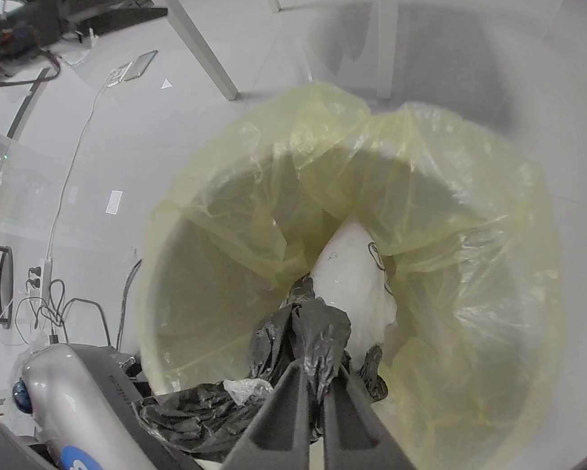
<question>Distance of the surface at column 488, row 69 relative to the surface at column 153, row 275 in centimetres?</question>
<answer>About 66 centimetres.</answer>
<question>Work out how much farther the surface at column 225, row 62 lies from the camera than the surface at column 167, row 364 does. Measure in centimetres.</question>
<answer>About 40 centimetres.</answer>
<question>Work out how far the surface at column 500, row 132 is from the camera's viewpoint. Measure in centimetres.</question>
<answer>About 30 centimetres.</answer>
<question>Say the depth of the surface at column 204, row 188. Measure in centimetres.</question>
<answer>About 14 centimetres.</answer>
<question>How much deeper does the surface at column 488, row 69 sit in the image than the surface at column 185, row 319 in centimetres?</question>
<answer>About 18 centimetres.</answer>
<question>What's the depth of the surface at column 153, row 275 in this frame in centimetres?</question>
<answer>About 14 centimetres.</answer>
